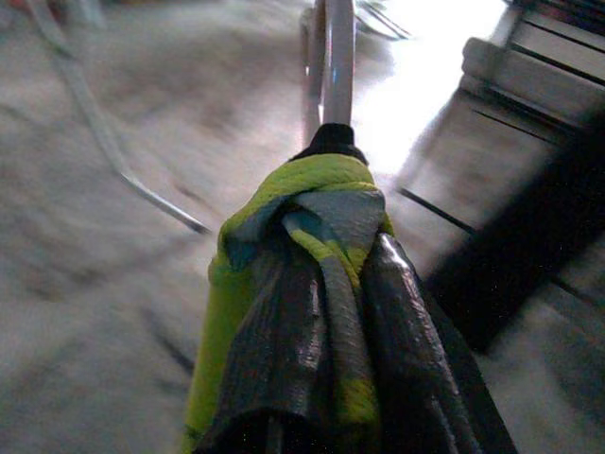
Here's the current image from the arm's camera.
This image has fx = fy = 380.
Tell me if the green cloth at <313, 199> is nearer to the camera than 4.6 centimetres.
No
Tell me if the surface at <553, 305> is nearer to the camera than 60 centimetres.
No
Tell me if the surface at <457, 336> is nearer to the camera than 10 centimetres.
Yes
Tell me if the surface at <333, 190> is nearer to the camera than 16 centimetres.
Yes
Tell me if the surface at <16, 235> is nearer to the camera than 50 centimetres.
No
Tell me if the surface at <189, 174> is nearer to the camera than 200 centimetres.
Yes
